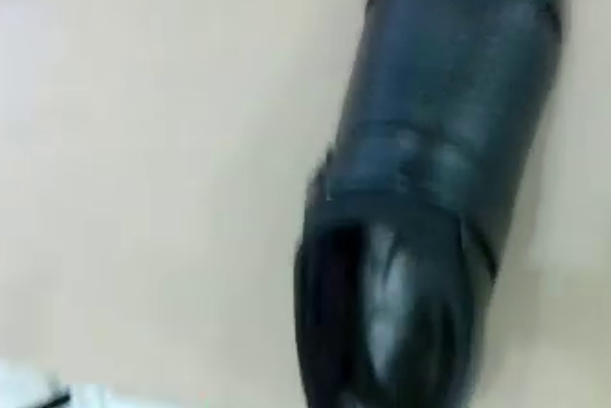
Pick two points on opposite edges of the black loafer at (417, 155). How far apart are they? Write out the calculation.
True size ≈ 6.9 cm
Endpoints: (338, 134), (519, 182)
Size in pixels = √((519 − 338)² + (182 − 134)²) = 187 px
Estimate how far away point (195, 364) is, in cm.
38.2
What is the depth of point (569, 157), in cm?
28.3
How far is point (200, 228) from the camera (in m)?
0.360
